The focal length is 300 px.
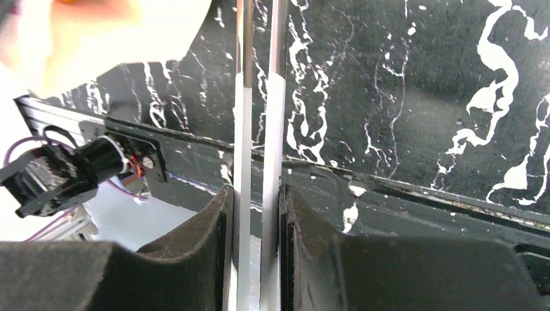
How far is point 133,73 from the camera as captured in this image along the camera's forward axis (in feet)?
1.248

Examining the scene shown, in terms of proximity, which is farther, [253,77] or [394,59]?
[253,77]

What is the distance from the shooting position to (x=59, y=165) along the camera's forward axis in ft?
1.259

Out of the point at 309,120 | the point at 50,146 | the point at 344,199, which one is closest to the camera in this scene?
the point at 309,120

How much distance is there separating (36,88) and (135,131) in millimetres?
245

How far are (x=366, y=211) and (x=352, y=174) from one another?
4.1 cm

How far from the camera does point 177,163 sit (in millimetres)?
424

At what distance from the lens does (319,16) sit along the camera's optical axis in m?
0.229

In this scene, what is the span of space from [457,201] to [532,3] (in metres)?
0.142

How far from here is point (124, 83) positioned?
0.399 m

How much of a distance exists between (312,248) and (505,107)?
19.4 cm

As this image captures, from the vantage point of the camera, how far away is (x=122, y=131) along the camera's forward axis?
45.9cm

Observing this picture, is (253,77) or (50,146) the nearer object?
(253,77)

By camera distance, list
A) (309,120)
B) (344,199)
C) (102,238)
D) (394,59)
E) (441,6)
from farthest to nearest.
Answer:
(102,238) → (344,199) → (309,120) → (394,59) → (441,6)

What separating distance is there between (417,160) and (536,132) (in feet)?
0.246

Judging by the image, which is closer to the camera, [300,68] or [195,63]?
[300,68]

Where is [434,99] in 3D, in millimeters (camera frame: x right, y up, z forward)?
(113, 39, 213)

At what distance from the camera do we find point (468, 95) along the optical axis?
0.659ft

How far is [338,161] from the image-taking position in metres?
0.279

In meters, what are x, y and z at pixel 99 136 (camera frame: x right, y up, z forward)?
(-0.287, 0.031, 0.495)

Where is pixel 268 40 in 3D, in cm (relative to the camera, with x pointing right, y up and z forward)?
(-0.5, 9.8, 25.9)

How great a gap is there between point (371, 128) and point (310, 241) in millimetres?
190

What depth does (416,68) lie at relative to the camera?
21.0cm
